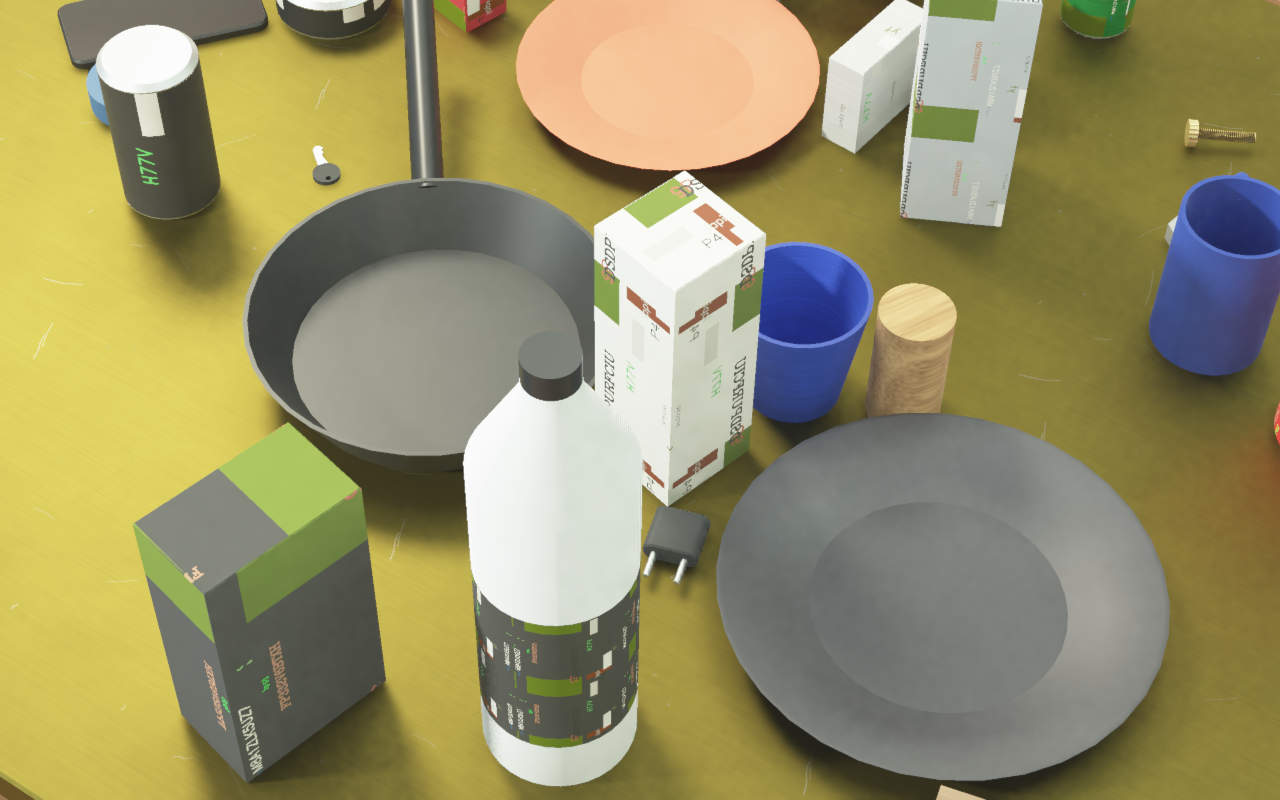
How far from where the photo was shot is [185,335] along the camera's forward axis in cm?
147.7

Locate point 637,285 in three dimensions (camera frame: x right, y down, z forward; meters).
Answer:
(-0.001, -0.064, 1.274)

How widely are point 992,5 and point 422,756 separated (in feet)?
1.896

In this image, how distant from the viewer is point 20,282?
4.941 ft

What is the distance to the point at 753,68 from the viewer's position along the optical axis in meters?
1.649

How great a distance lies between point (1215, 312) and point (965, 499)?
202 millimetres

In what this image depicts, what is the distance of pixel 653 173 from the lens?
1.582 metres

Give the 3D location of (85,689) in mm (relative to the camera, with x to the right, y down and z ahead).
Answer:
(-318, 166, 1298)

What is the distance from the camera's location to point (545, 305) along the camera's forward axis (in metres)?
1.493

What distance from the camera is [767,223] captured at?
155.1 centimetres

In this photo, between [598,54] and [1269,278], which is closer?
[1269,278]

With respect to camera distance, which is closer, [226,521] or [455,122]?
[226,521]

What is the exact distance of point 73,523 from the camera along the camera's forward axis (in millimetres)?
1376

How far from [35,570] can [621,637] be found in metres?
0.392

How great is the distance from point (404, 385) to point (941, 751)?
0.421 m

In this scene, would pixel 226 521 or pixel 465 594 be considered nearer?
pixel 226 521

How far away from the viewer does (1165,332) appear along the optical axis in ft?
4.804
